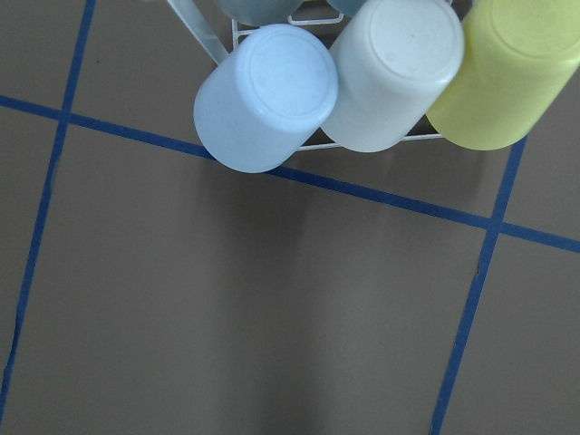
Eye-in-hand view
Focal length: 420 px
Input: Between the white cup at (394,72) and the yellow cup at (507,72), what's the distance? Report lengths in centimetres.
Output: About 5.6 cm.
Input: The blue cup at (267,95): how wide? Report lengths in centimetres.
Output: About 6.0 cm.
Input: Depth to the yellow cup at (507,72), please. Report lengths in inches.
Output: About 8.1 in.
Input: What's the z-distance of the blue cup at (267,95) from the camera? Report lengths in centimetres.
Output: About 20.8 cm.
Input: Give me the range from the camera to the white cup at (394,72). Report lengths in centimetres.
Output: About 20.3 cm.
